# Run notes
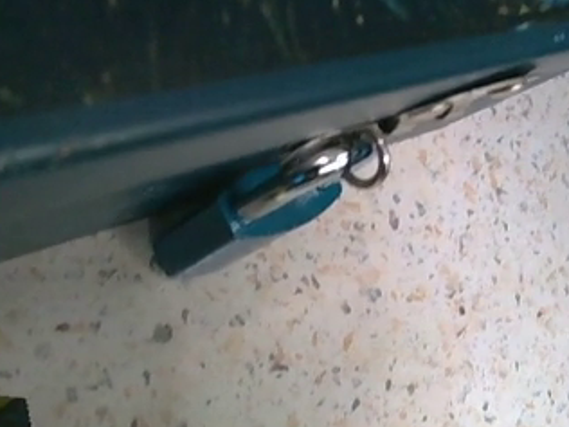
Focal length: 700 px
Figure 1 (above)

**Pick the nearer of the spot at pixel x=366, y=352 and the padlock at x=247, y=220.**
The padlock at x=247, y=220.

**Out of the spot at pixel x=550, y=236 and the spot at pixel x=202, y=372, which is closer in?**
The spot at pixel x=202, y=372.

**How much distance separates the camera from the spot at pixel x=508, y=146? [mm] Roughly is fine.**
Approx. 192 mm.

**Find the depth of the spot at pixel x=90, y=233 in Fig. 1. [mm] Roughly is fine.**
Approx. 113 mm.

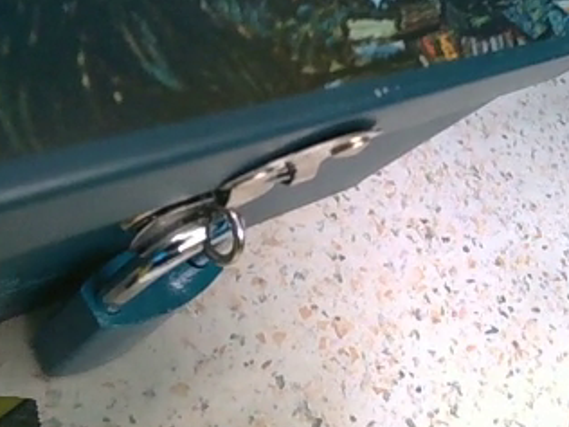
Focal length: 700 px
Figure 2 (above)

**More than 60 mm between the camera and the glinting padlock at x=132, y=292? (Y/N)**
Y.

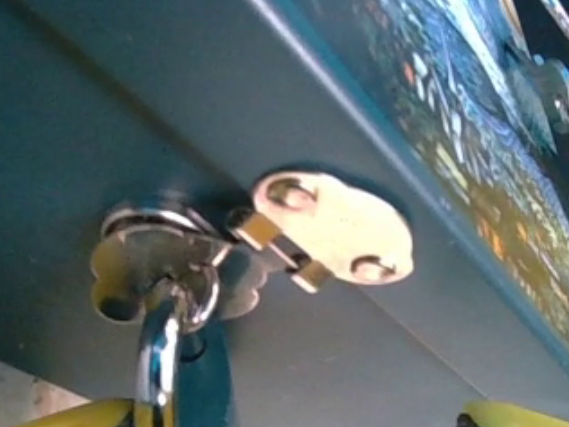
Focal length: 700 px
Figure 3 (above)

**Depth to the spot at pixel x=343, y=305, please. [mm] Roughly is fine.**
Approx. 92 mm.

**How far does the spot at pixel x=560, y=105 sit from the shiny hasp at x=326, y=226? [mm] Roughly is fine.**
Approx. 77 mm.

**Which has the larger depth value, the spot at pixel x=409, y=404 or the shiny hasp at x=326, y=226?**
The spot at pixel x=409, y=404.

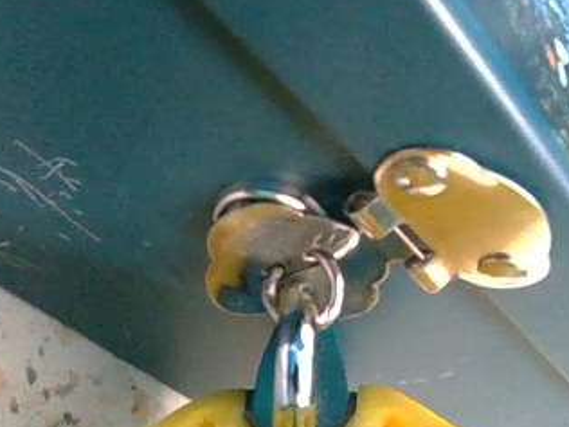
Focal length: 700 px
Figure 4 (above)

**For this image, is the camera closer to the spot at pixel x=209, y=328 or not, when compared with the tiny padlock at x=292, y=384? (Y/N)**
N.

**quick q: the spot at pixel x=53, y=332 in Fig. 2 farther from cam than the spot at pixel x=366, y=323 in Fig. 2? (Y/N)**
N.

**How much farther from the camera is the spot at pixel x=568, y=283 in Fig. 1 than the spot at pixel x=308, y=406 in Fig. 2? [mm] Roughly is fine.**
49 mm.

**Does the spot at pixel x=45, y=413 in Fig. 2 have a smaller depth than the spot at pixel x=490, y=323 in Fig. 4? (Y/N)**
N.

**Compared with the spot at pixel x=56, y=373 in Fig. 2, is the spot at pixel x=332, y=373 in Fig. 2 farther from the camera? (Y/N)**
Y.

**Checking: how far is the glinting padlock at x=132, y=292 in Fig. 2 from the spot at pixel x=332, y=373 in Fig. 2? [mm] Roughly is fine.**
Approx. 68 mm.

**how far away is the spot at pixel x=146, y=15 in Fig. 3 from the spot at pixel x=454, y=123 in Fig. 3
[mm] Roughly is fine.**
Approx. 46 mm.

